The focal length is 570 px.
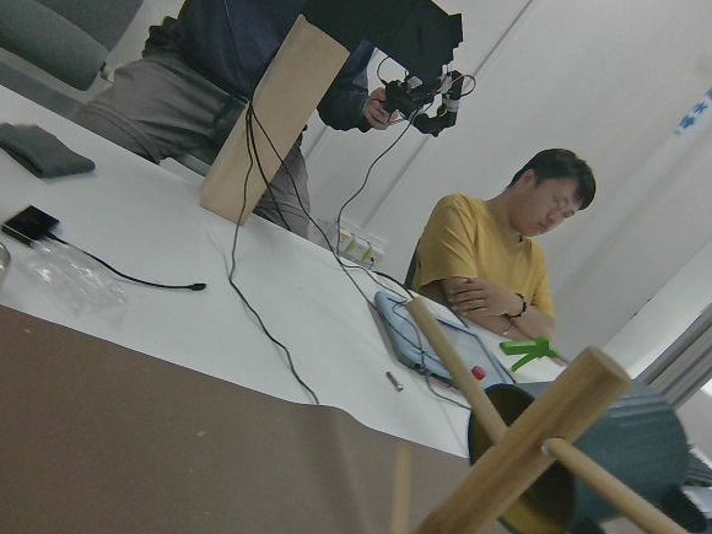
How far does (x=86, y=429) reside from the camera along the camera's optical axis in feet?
1.378

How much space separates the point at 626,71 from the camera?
256.2 cm

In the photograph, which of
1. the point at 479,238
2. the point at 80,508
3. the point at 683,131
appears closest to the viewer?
the point at 80,508

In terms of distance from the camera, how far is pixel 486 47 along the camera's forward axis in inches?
94.06

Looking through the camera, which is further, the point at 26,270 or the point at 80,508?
the point at 26,270

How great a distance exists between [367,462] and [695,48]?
9.007ft

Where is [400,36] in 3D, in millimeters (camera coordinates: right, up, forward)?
(80, 413, 1024)

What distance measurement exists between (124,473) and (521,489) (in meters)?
0.285

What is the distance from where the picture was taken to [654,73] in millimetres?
2589

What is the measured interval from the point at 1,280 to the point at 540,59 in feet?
7.801

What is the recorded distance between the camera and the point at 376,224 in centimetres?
275.7

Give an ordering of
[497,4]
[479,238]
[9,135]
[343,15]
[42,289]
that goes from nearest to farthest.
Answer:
[42,289]
[9,135]
[343,15]
[479,238]
[497,4]

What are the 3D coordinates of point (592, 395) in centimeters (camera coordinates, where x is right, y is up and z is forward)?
(10.4, -5.7, 25.3)

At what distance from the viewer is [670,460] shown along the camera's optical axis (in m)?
0.317

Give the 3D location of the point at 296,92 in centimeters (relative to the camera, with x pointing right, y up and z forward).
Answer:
(-10.9, 32.0, 105.0)

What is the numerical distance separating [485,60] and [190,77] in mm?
1494

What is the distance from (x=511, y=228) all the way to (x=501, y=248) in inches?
3.13

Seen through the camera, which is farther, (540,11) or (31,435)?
(540,11)

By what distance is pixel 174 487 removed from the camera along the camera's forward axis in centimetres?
42.6

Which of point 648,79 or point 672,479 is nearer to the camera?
point 672,479

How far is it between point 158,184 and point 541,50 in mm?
1954

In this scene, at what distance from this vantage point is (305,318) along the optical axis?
0.985 metres

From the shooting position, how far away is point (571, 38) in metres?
2.436
